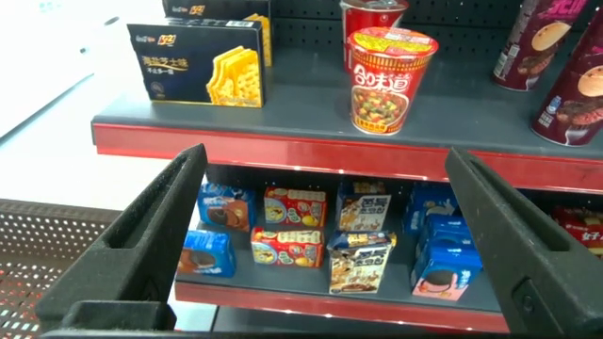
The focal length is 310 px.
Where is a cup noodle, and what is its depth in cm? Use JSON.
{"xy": [388, 77], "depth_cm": 31.2}
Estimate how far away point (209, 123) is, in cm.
37.3
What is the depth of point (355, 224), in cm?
67.2
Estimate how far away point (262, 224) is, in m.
0.731
